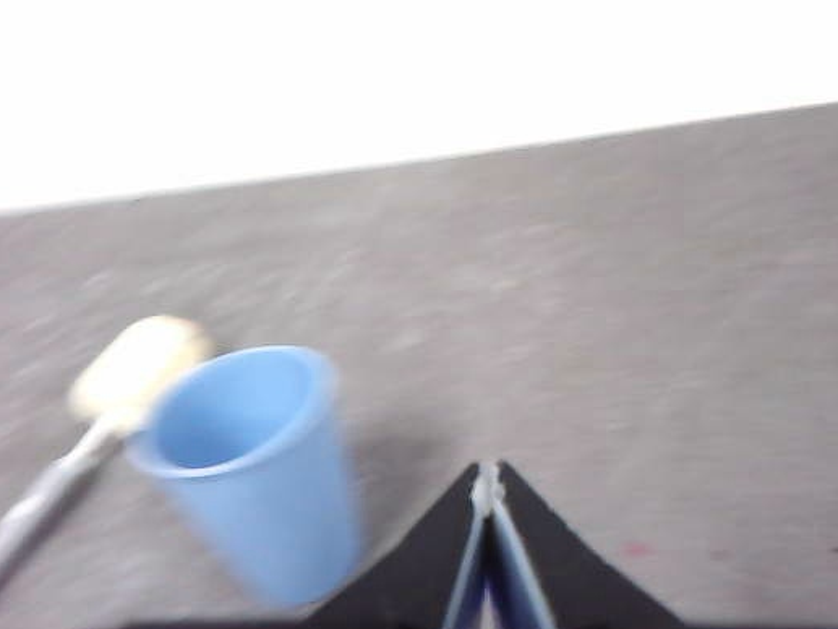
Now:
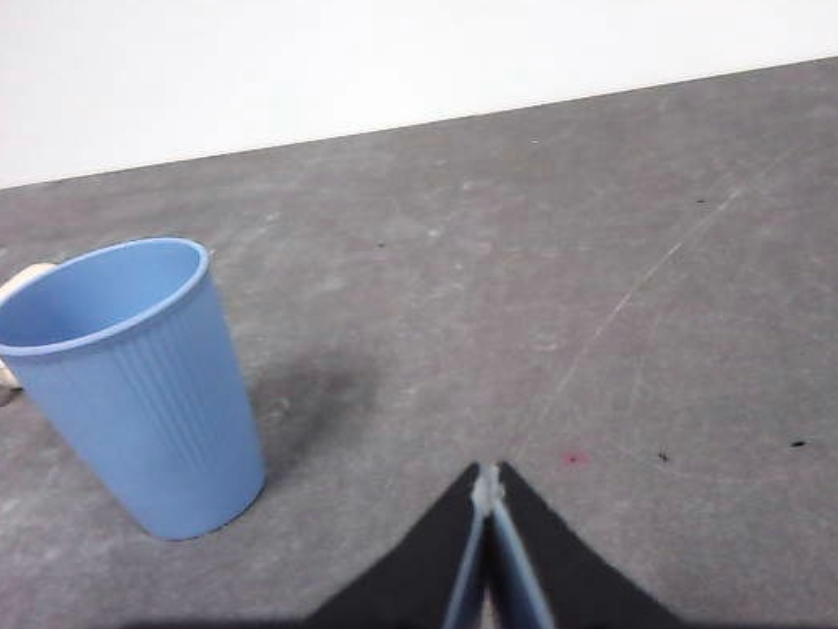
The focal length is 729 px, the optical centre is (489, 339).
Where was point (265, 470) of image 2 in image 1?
[359, 540]
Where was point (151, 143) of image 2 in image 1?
[230, 164]
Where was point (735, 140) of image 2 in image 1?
[795, 193]
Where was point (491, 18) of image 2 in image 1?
[558, 53]
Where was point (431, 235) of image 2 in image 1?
[500, 288]
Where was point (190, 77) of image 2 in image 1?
[267, 104]
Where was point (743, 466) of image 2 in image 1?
[792, 572]
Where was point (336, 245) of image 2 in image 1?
[410, 293]
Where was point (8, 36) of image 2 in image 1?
[97, 64]
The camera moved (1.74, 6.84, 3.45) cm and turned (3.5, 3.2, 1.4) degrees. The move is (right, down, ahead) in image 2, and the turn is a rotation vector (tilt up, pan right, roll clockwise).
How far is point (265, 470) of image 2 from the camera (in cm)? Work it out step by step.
Same point in image 1: (359, 540)
Lens distortion: small
Corrected for the turn = (359, 540) rotated by (-3.5, -3.2, -1.4) degrees = (319, 595)
Disparity in y = 595 − 470 = 125 px
Pixels from centre = 595 − 339 = 256 px
Depth = (focal length × move down − pixels from centre × move ahead) / disparity = (729 × 6.84 − 256 × 3.45) / 125 = (4986.36 − 883.2) / 125 = 4103.16 / 125 = 32.8 cm
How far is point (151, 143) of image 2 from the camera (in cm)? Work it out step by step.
Same point in image 1: (230, 164)
Lens distortion: small
Corrected for the turn = (230, 164) rotated by (-3.5, -3.2, -1.4) degrees = (183, 214)
Disparity in y = 214 − 143 = 71 px
Pixels from centre = 214 − 339 = -125 px
Depth = (focal length × move down − pixels from centre × move ahead) / disparity = (729 × 6.84 − (-125) × 3.45) / 71 = (4986.36 − (-431.25)) / 71 = 5417.61 / 71 = 76.3 cm
